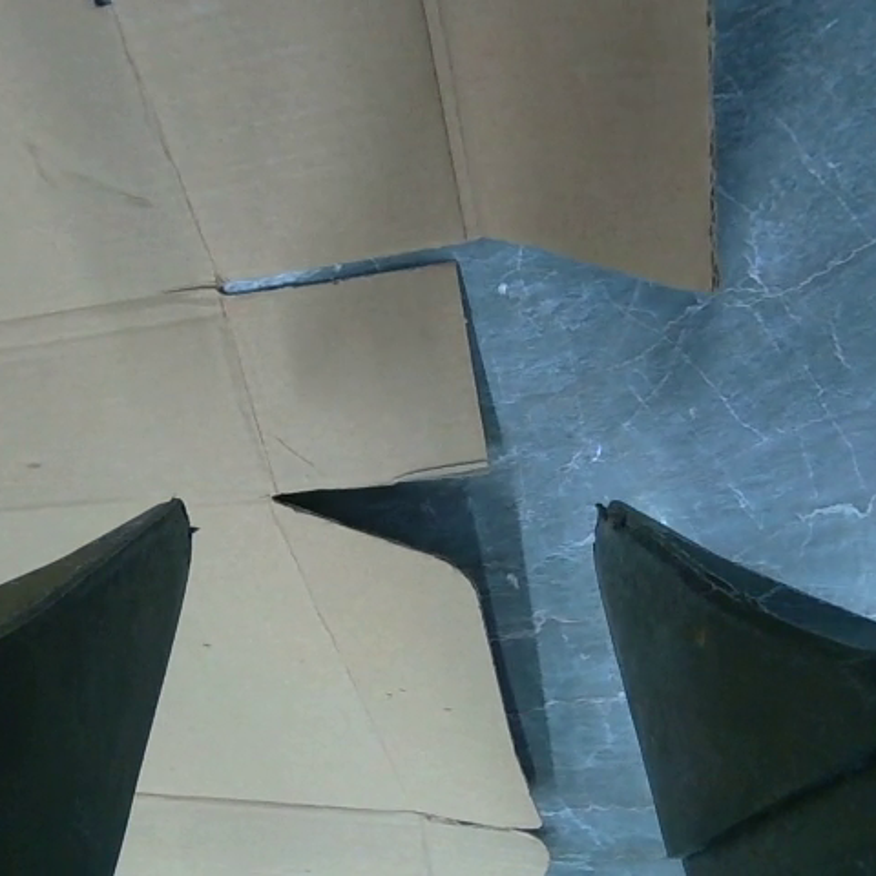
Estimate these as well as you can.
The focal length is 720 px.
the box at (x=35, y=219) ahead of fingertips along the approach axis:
2.7 inches.
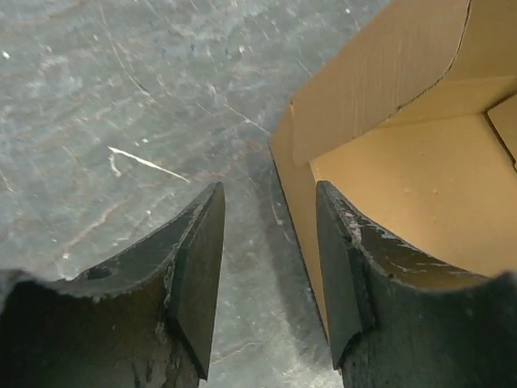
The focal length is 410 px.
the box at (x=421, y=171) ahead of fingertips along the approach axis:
5.2 inches.
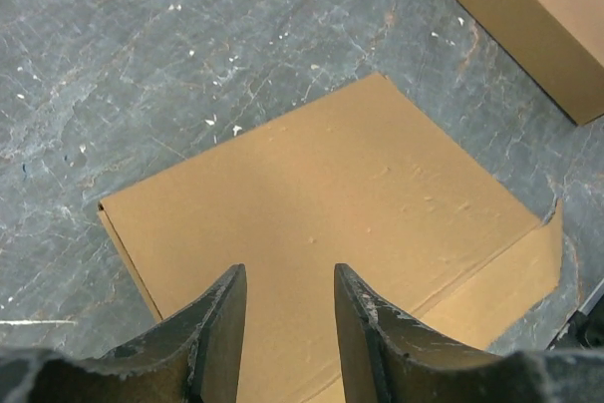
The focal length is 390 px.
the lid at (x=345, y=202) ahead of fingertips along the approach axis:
4.5 inches.
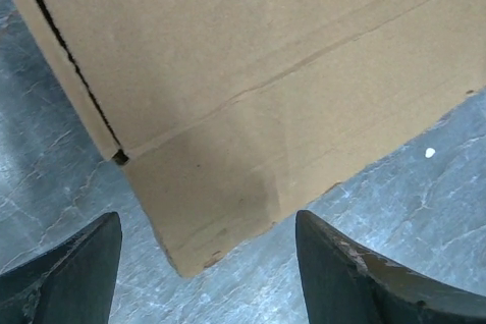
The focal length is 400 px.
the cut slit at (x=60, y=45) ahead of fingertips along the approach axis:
0.4 inches.
